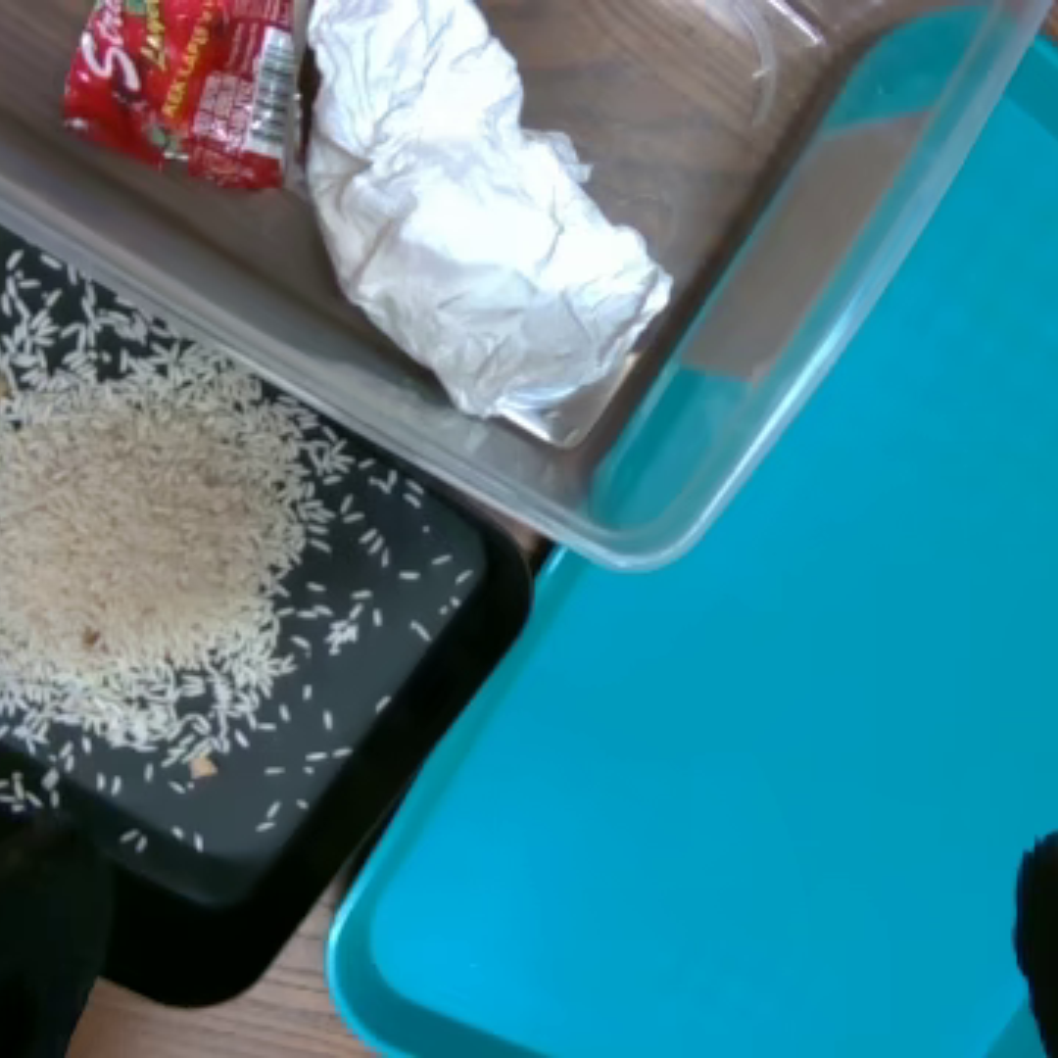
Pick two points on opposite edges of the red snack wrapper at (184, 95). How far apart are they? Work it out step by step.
True size: about 5.9 cm
Opposite edges: (66, 95), (295, 95)
Size in pixels = 295 - 66 = 229 px
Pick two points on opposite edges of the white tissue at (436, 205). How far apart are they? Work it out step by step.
True size: about 6.6 cm
Opposite edges: (340, 275), (538, 133)
Size in pixels = sqrt((538 - 340)^2 + (275 - 133)^2) = 244 px
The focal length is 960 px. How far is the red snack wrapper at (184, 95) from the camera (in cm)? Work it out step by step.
Depth = focal length * true size / size in pixels = 960 * 5.9 / 229 = 24.7 cm
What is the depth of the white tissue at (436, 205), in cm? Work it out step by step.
Depth = focal length * true size / size in pixels = 960 * 6.6 / 244 = 26.0 cm
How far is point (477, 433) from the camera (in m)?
0.27
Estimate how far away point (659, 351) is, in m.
0.31
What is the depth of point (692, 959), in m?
0.38
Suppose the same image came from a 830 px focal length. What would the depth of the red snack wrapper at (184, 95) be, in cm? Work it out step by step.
Depth = focal length * true size / size in pixels = 830 * 5.9 / 229 = 21.4 cm
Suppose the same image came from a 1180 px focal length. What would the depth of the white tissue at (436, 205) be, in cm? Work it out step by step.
Depth = focal length * true size / size in pixels = 1180 * 6.6 / 244 = 31.9 cm
